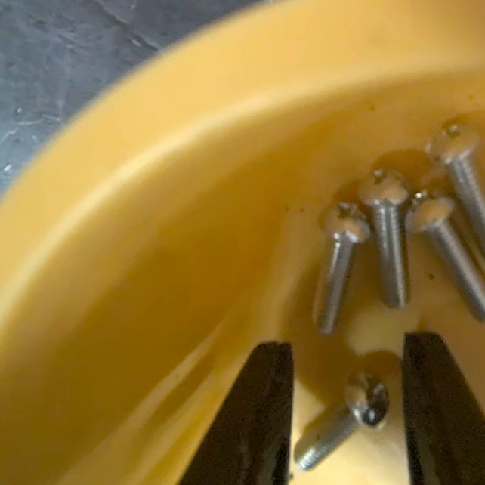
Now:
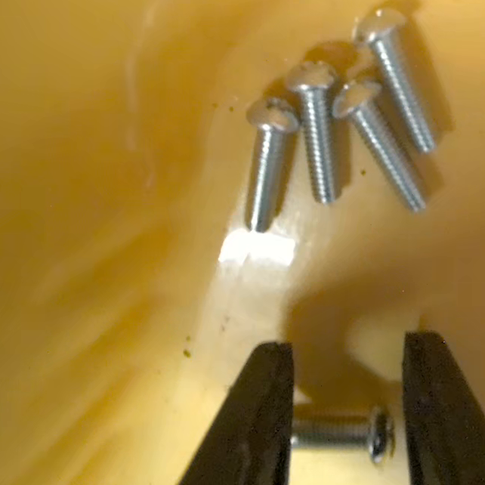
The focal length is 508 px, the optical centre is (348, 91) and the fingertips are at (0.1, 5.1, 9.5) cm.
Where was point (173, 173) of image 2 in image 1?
[246, 273]
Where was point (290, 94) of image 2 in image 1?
[363, 205]
